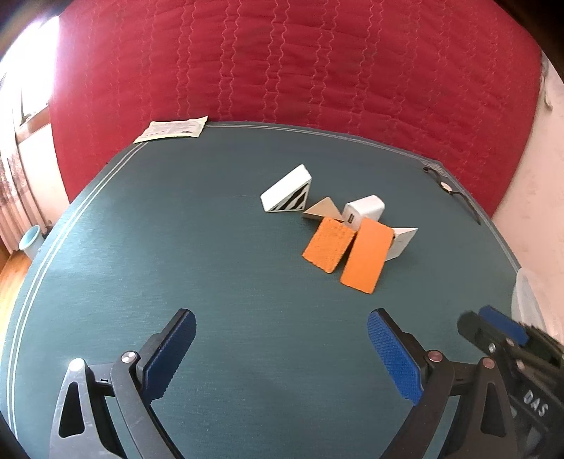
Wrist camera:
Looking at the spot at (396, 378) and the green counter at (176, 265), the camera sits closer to the spot at (396, 378).
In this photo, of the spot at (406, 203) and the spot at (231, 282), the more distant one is the spot at (406, 203).
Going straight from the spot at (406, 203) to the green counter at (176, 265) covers 301 mm.
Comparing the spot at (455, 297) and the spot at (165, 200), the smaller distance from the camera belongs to the spot at (455, 297).
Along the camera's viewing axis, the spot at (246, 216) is 215 mm out.
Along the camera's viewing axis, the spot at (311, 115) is 420 mm out.
